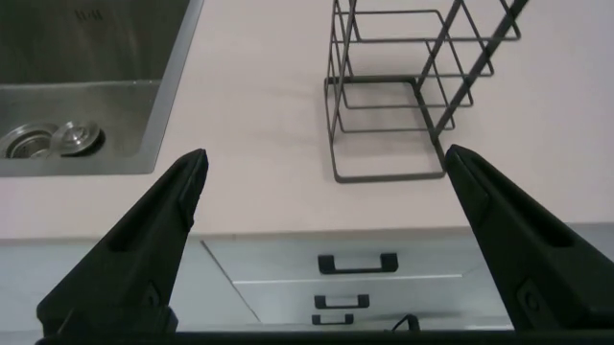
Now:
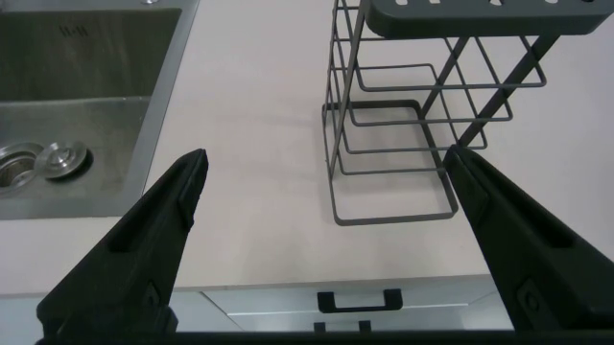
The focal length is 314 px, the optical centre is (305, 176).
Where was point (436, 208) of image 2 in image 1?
[428, 167]
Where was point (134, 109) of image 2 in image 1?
[144, 93]
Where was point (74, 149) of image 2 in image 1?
[88, 128]
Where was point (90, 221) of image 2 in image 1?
[108, 180]
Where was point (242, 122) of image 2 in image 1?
[248, 94]
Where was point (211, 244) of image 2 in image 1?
[220, 199]
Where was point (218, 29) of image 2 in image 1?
[225, 12]
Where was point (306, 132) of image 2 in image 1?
[308, 103]
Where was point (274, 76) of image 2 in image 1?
[279, 54]
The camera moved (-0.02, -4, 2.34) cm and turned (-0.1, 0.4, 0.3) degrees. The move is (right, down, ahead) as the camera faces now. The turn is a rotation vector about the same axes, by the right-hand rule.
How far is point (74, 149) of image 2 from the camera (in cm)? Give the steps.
In image 1: (88, 128)
Lens distortion: small
Corrected for the turn = (88, 128) rotated by (0.1, -0.4, -0.3) degrees = (84, 128)
Parallax in y = 128 - 149 = -21 px
Pixels from centre = 128 - 176 = -48 px
Depth = (focal length * move down - pixels from centre * move ahead) / parallax = (314 * (-4) - (-48) * 2.34) / (-21) = (-1256 - (-112.32)) / (-21) = -1143.68 / (-21) = 54.5 cm
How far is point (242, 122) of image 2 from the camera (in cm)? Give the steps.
In image 1: (248, 94)
Lens distortion: small
Corrected for the turn = (248, 94) rotated by (0.1, -0.4, -0.3) degrees = (245, 94)
Parallax in y = 94 - 122 = -28 px
Pixels from centre = 94 - 176 = -82 px
Depth = (focal length * move down - pixels from centre * move ahead) / parallax = (314 * (-4) - (-82) * 2.34) / (-28) = (-1256 - (-191.88)) / (-28) = -1064.12 / (-28) = 38.0 cm
